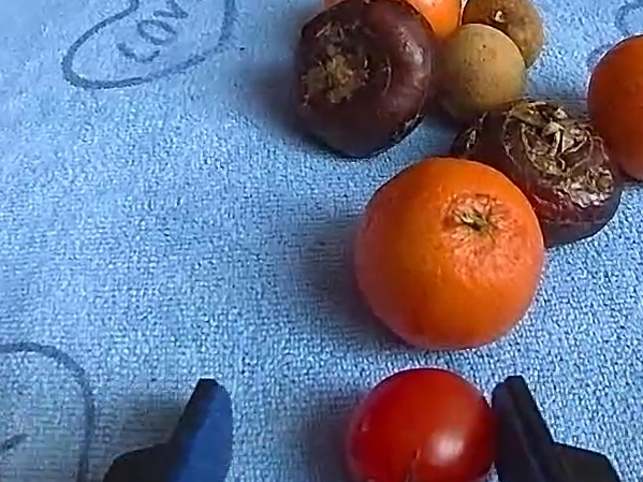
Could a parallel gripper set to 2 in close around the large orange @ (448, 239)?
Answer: Yes.
